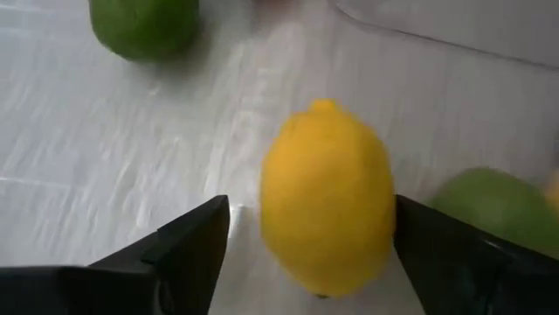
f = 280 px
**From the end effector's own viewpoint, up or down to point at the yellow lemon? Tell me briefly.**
Move the hand up.

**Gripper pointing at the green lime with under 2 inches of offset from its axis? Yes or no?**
No.

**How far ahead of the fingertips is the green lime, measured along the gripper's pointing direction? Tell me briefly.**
1.5 inches.

